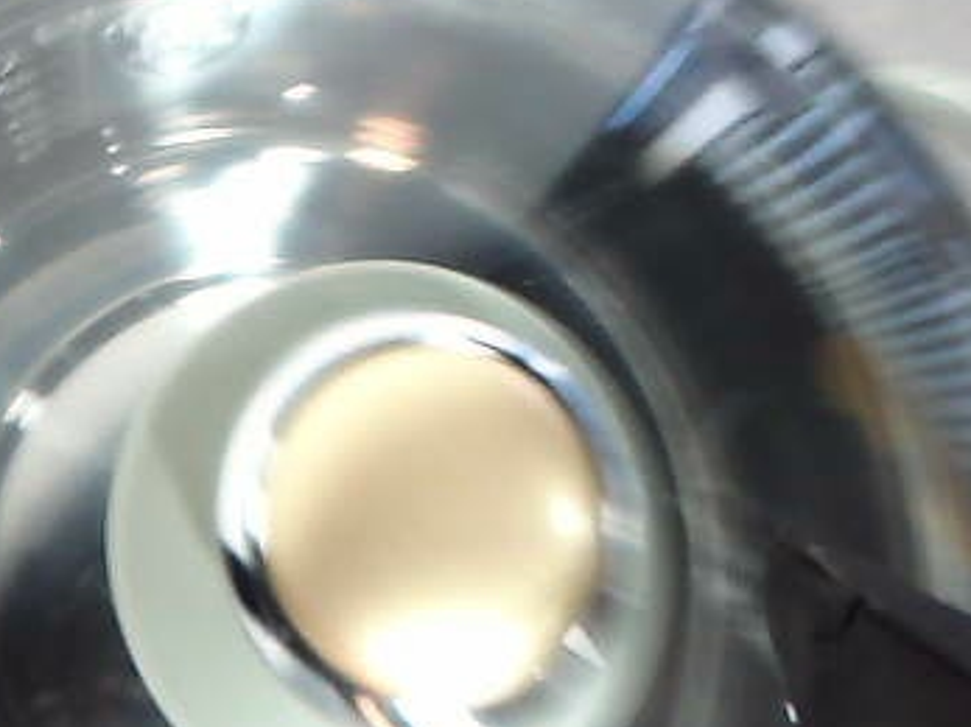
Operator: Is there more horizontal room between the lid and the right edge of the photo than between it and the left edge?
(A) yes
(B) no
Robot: A
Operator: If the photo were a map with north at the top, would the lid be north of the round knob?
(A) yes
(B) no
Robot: A
